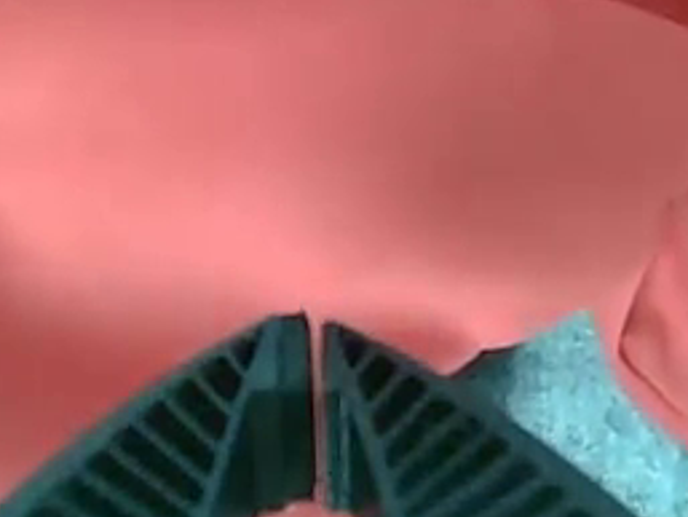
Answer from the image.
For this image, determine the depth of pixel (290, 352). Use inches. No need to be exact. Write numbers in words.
five inches

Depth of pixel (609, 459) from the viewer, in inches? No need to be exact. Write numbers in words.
nine inches

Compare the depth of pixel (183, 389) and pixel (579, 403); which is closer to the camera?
pixel (183, 389)

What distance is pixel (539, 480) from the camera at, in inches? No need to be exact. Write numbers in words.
four inches

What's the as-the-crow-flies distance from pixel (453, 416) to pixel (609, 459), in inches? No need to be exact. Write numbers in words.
five inches

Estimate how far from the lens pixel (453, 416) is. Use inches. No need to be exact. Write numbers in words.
four inches

